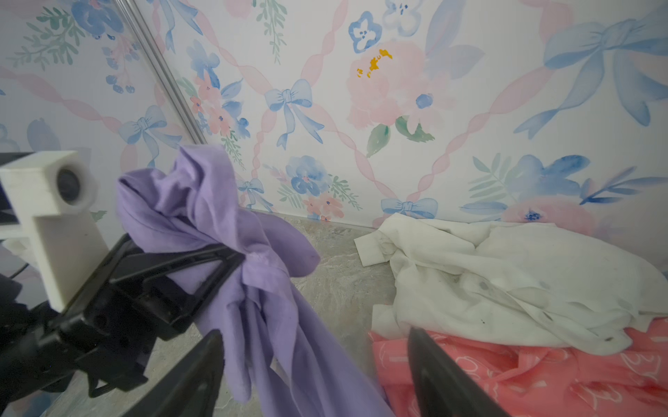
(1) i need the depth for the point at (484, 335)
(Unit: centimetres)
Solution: about 34.1 centimetres
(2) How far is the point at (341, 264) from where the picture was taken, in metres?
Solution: about 0.634 metres
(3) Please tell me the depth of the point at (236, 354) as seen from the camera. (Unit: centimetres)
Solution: about 16.9 centimetres
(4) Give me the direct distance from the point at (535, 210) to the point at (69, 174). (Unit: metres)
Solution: about 0.714 metres
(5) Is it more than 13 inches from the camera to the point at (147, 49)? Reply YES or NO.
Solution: YES
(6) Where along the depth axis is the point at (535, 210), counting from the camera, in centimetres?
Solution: about 50.1 centimetres
